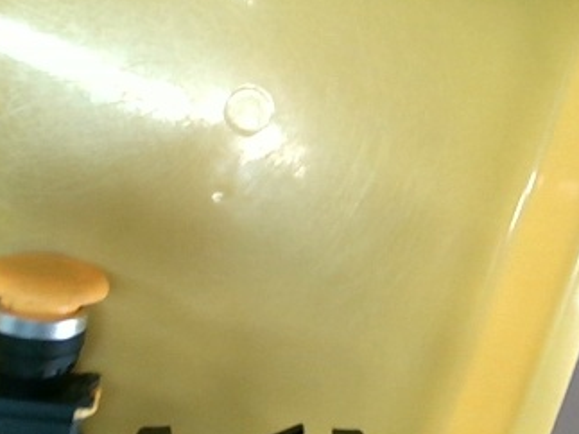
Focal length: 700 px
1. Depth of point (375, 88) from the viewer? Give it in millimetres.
246
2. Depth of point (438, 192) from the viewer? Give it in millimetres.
254
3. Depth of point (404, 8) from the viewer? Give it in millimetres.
244
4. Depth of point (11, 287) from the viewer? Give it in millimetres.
208
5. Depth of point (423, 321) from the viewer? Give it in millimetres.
259
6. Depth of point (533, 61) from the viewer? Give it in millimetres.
255
